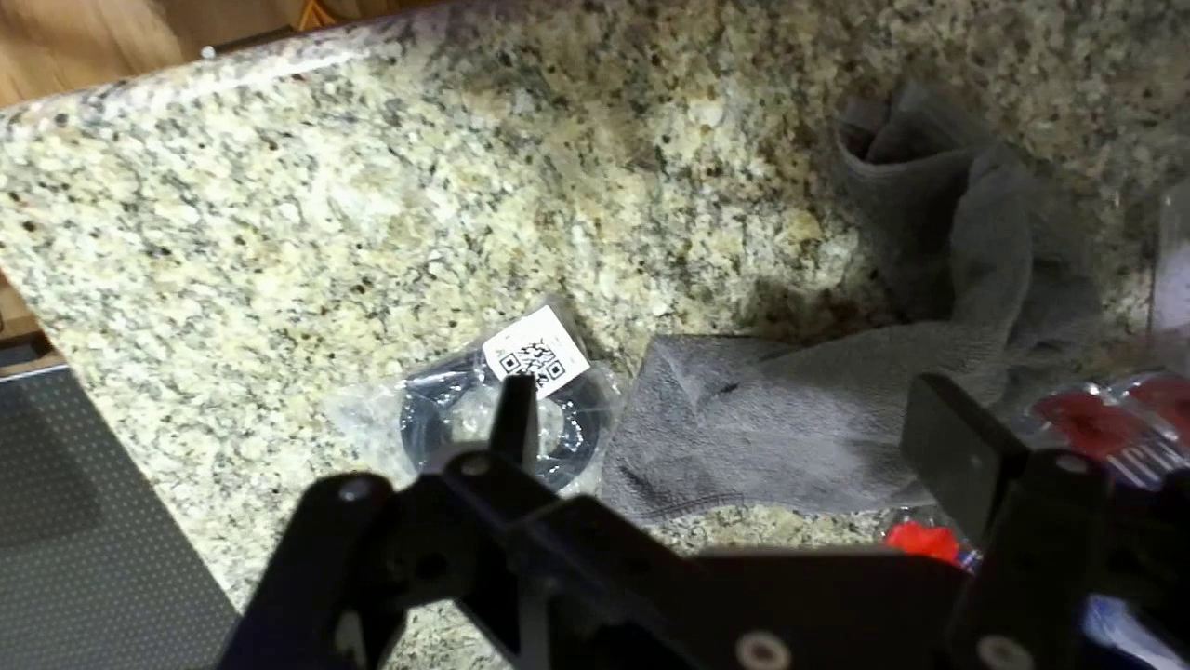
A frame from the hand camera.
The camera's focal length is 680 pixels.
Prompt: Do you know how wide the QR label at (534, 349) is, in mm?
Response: About 49 mm across.

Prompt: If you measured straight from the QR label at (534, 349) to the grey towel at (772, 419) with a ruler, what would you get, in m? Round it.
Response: Estimated: 0.15 m.

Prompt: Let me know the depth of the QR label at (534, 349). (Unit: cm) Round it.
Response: Around 42 cm.

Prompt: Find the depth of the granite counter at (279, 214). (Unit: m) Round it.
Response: The camera is 0.40 m from the granite counter at (279, 214).

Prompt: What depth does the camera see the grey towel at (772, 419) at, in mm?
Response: Roughly 383 mm.

